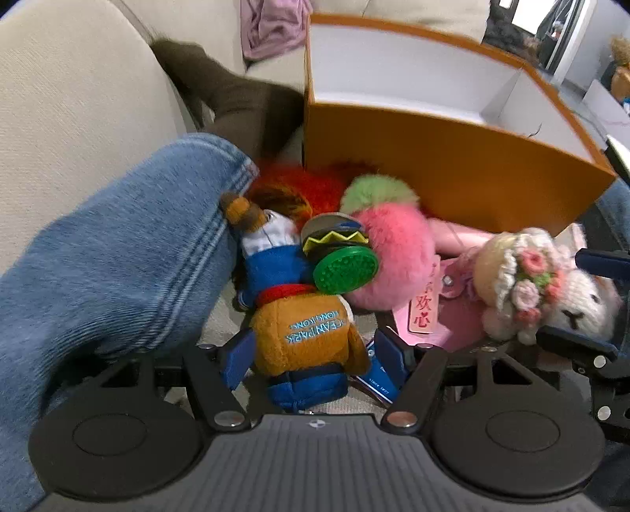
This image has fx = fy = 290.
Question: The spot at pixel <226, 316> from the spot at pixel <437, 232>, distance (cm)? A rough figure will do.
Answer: Approx. 17 centimeters

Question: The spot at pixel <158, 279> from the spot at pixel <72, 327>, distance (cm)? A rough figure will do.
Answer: Approx. 5 centimeters

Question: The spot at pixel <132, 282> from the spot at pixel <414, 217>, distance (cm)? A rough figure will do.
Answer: Approx. 16 centimeters

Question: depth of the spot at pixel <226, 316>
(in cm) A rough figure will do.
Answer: Approx. 21 centimeters

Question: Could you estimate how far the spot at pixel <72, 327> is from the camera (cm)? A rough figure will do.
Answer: Approx. 8 centimeters

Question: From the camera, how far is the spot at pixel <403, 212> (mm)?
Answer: Approx. 167 millimeters

